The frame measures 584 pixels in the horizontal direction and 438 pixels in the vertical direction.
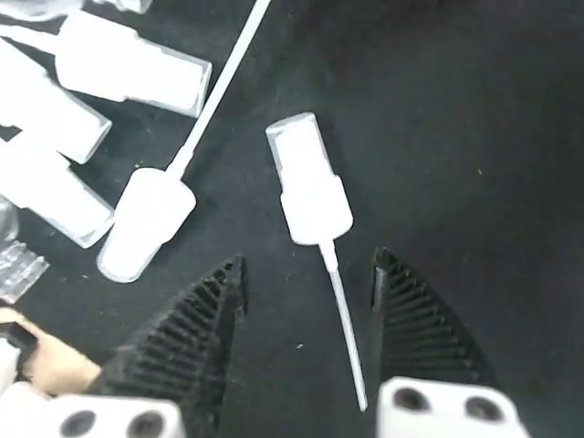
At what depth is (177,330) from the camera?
0.326 feet

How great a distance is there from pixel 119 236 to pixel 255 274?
0.055 metres

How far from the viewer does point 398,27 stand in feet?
0.443

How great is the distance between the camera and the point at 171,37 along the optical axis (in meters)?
0.135

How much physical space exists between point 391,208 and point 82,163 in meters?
0.117

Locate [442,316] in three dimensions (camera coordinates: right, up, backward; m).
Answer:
(0.038, -0.025, -0.101)

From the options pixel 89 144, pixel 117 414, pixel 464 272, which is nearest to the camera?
pixel 117 414

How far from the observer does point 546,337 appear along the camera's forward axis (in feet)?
0.615

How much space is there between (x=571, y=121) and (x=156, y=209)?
0.498 feet

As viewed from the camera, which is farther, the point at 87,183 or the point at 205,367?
the point at 87,183

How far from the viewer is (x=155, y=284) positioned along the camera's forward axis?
174 millimetres

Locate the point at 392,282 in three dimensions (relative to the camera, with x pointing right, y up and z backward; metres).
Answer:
(0.029, -0.019, -0.115)

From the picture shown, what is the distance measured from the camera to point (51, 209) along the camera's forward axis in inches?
5.84

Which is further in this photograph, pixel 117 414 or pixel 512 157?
pixel 512 157

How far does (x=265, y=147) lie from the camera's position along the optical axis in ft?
0.494

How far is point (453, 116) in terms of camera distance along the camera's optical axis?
147 millimetres

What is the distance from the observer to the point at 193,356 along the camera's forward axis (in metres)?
0.093

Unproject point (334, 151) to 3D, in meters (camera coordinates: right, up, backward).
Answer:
(0.017, 0.022, -0.152)

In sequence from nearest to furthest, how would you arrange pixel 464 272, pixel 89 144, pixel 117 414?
1. pixel 117 414
2. pixel 89 144
3. pixel 464 272

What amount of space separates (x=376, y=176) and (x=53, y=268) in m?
0.135

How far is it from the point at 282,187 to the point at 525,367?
0.145 m

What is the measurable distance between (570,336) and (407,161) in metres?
0.117

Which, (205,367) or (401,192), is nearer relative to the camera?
(205,367)
